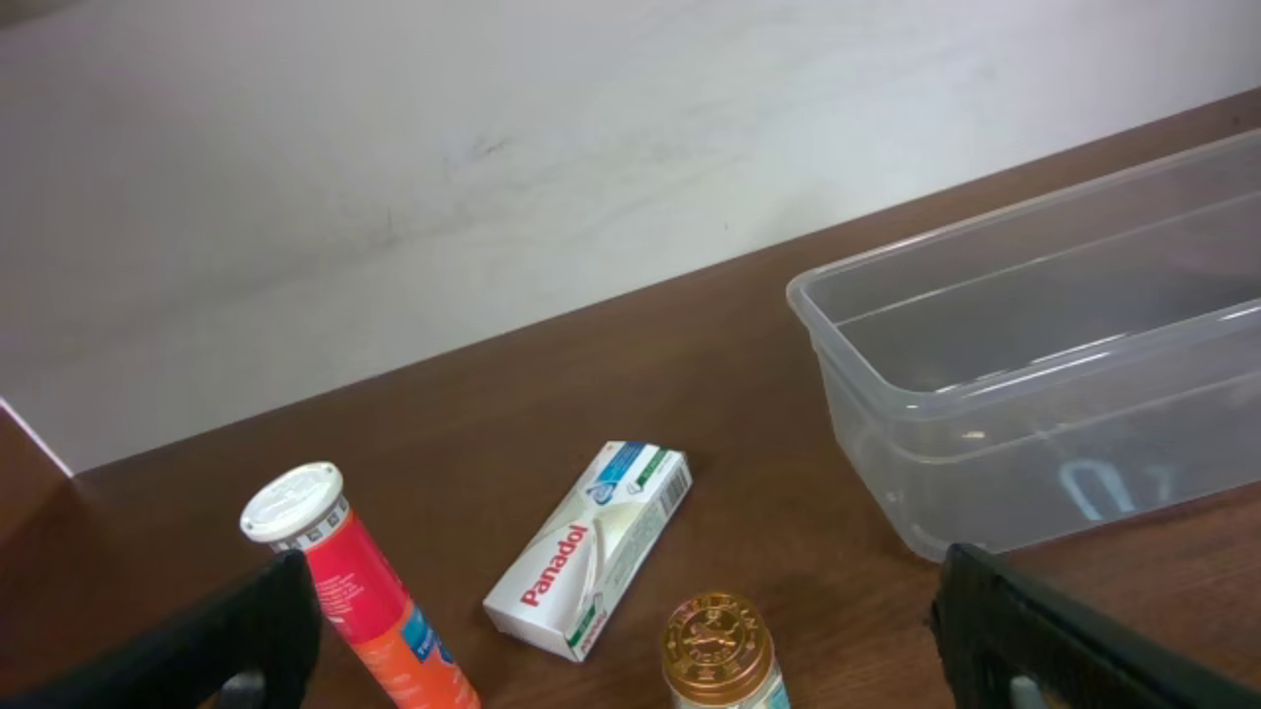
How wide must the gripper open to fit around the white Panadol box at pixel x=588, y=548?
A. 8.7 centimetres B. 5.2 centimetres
B
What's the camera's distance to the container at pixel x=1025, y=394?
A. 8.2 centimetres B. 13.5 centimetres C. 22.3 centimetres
C
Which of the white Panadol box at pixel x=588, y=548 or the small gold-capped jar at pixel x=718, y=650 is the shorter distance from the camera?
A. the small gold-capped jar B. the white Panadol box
A
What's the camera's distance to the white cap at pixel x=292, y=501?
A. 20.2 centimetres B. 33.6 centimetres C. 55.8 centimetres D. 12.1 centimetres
A
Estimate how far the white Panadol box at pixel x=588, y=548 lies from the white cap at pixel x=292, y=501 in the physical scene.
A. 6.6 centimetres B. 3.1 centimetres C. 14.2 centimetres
C
